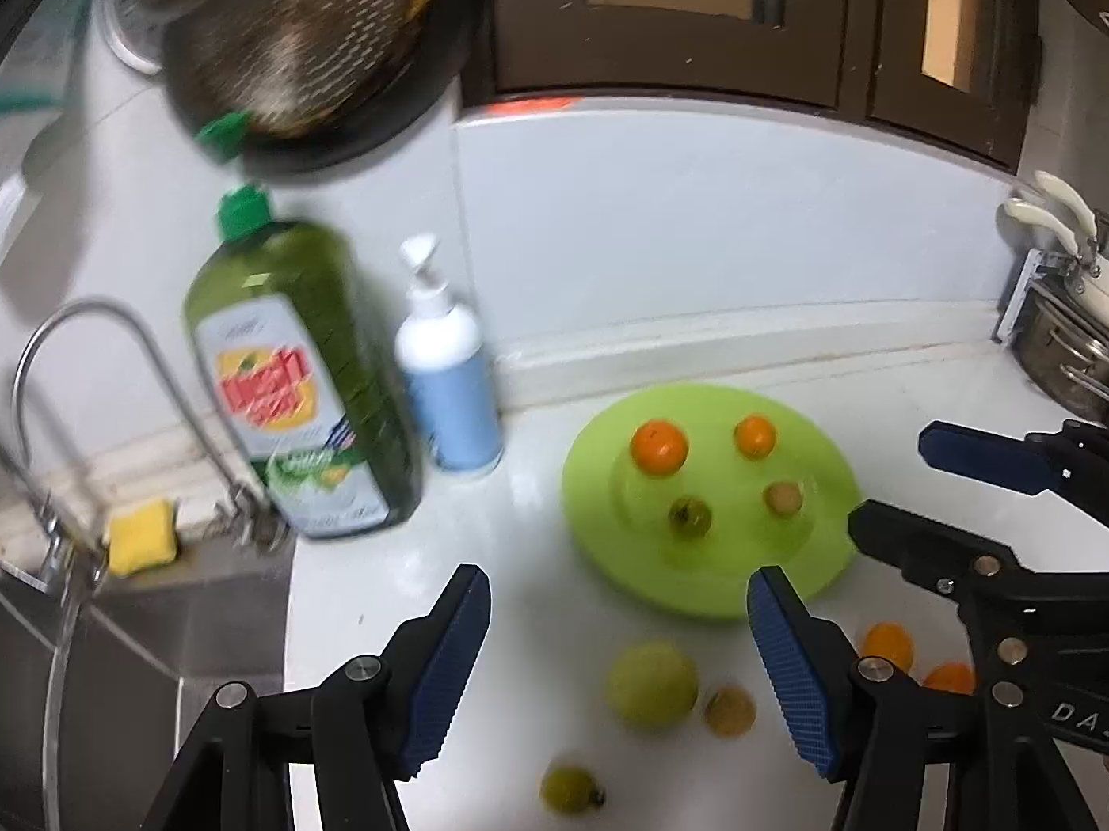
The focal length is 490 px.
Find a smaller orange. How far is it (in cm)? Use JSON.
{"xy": [657, 449], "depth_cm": 34.7}
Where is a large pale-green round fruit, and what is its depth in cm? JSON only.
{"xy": [653, 681], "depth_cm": 22.0}
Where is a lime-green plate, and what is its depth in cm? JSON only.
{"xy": [617, 506], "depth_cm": 34.0}
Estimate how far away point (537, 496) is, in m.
0.359
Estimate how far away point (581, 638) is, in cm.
27.9
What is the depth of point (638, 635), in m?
0.281
